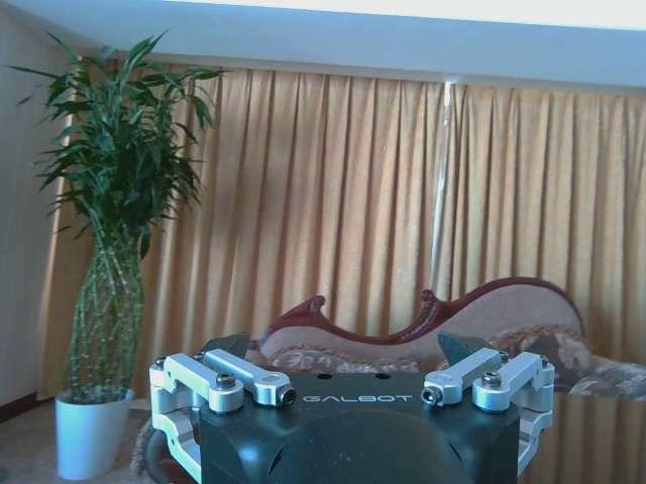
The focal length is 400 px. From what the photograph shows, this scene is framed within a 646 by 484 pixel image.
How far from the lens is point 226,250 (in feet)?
8.65

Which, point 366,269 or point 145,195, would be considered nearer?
point 145,195

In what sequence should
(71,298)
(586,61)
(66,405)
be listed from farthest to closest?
(71,298) > (586,61) > (66,405)

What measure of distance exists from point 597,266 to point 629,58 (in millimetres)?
1262

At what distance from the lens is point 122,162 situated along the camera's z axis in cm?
186.3

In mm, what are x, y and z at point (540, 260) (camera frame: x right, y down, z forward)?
(1438, 87, 2632)

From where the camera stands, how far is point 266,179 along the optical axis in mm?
2657

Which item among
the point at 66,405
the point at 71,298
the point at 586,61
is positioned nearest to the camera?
the point at 66,405

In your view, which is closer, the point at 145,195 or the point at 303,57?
the point at 145,195

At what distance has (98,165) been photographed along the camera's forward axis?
1.82 meters

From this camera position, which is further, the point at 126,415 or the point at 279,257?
the point at 279,257

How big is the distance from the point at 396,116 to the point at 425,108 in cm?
19.8

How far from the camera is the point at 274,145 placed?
2669 millimetres

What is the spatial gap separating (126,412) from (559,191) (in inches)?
113.92

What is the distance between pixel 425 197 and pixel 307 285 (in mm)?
973

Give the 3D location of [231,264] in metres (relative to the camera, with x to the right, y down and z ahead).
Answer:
(-0.616, 0.114, 2.636)

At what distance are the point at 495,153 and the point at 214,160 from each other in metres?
1.89

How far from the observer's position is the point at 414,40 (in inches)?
82.39

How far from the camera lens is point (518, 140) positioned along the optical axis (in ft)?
8.80

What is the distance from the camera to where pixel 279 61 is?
2.56 meters

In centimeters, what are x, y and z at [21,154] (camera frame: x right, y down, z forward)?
(-177.4, -54.5, 230.7)

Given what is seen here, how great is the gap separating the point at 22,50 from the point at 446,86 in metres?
2.58

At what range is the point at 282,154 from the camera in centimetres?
266.5
